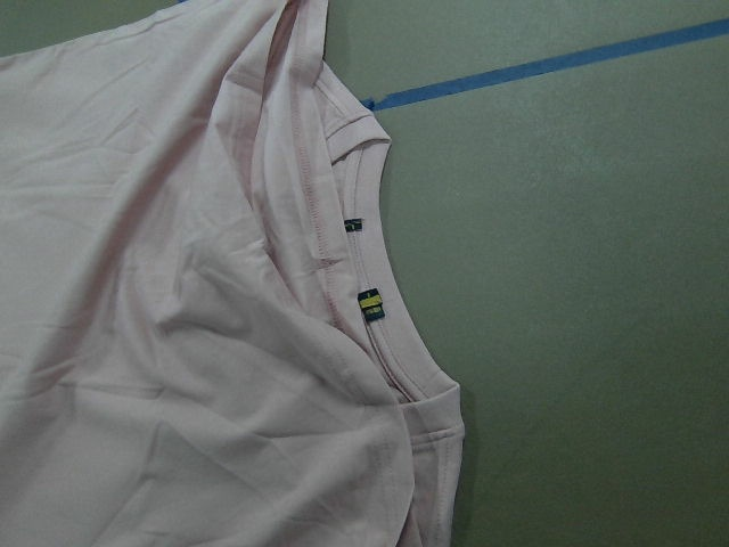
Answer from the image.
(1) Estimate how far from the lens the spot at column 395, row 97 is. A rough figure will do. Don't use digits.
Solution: Thirty-three centimetres.
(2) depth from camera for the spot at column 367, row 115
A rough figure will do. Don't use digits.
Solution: Thirty-three centimetres.
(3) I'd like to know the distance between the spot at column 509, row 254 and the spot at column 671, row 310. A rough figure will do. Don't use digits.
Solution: Eight centimetres.
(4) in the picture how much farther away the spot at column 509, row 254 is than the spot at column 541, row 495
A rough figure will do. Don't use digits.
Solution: Four centimetres.
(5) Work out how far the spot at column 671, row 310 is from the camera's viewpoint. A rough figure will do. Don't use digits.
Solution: Twenty-six centimetres.
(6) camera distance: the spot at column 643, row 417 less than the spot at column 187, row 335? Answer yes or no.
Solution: Yes.
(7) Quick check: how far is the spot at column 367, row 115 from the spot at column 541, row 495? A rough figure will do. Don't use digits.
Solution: Twenty-three centimetres.
